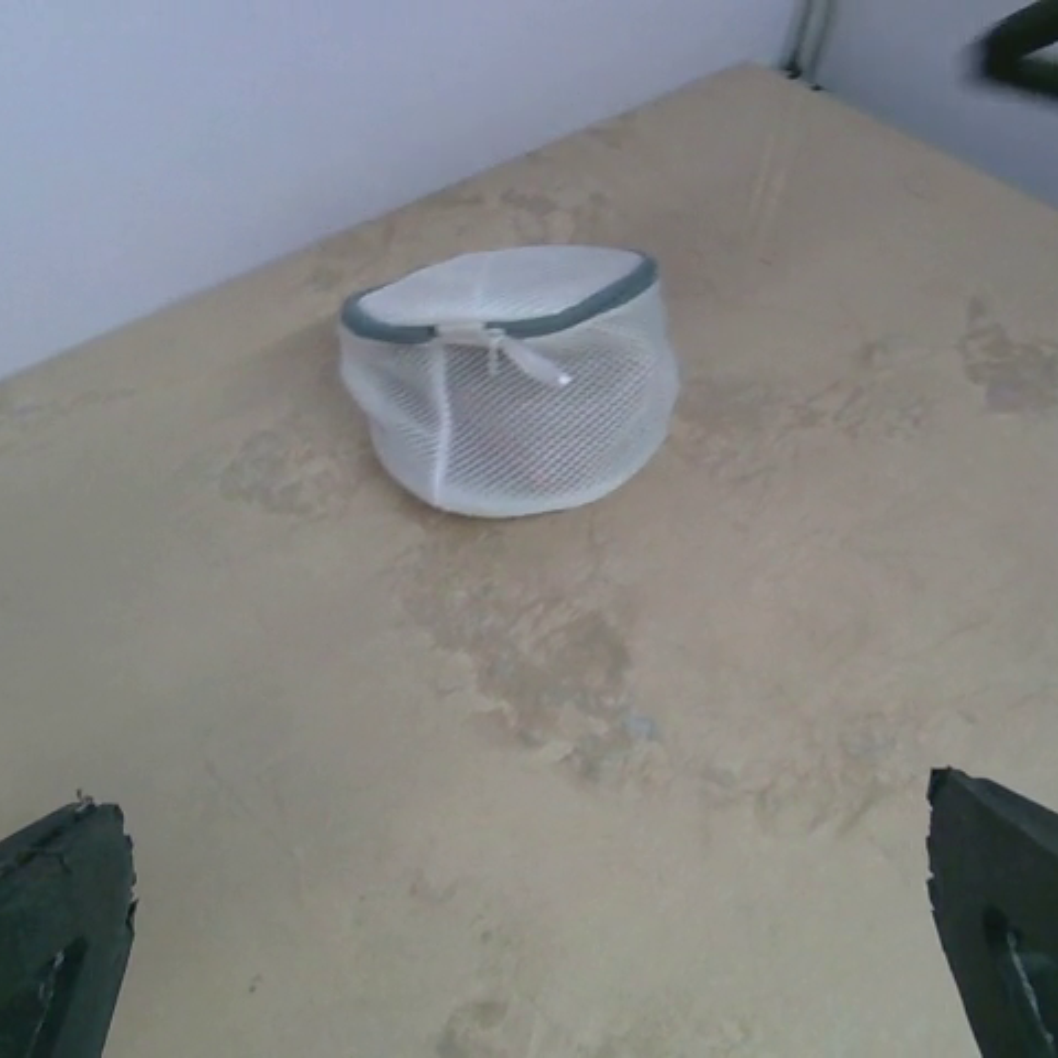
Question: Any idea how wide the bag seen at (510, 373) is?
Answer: I'd put it at 17.3 cm.

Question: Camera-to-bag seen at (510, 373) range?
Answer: I'd estimate 42.2 cm.

